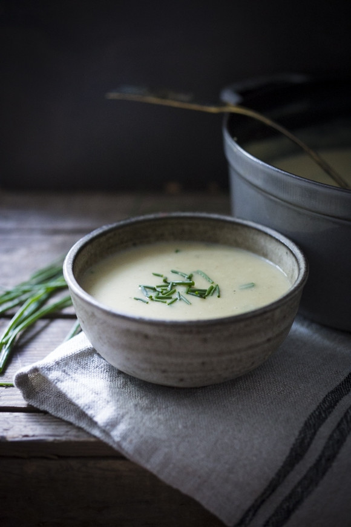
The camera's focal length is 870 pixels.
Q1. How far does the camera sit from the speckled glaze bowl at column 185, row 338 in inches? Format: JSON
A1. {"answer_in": 19.4}

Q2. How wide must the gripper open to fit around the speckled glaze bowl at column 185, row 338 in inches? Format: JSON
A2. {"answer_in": 5.2}

